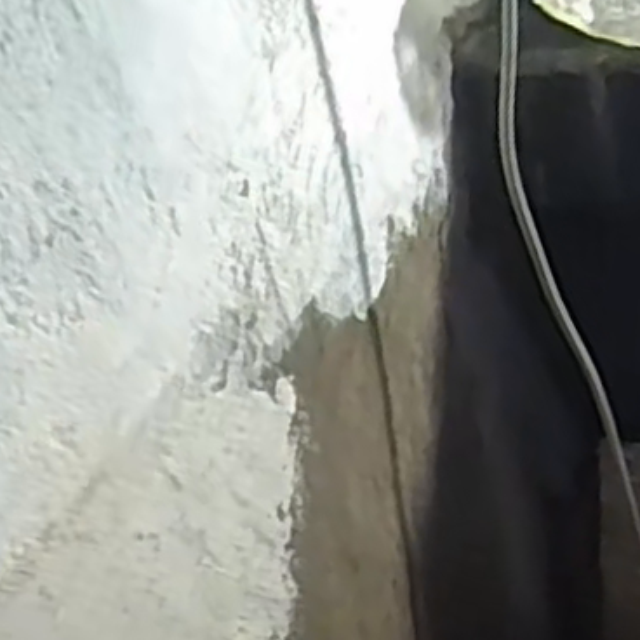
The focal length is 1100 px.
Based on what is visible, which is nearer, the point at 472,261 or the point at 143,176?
the point at 143,176

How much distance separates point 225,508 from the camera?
0.568 meters

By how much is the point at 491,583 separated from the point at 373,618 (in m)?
0.335

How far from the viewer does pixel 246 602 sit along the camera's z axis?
0.587 m

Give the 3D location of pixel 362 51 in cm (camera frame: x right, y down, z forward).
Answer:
(2.8, -15.9, 68.8)

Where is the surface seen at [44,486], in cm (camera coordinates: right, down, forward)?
(-10.9, 6.7, 44.9)

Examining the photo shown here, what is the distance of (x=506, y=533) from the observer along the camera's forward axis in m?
1.072

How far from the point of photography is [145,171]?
50.5 centimetres

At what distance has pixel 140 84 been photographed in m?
0.501

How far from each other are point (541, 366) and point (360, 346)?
39.3 centimetres

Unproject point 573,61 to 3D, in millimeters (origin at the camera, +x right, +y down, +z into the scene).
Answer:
(182, -183, 800)

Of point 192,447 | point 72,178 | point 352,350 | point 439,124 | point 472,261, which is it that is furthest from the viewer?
point 472,261

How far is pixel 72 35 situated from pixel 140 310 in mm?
115

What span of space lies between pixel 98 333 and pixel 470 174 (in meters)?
0.449

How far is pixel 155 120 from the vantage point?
0.511 m

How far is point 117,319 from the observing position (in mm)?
490

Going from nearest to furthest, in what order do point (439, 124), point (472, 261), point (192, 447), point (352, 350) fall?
point (192, 447), point (352, 350), point (439, 124), point (472, 261)

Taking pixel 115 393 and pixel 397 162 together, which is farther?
pixel 397 162

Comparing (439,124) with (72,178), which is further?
(439,124)

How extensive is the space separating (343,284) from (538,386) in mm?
432

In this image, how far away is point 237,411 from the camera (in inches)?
22.85

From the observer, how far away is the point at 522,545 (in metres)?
1.089

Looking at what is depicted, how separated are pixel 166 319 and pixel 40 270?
82mm
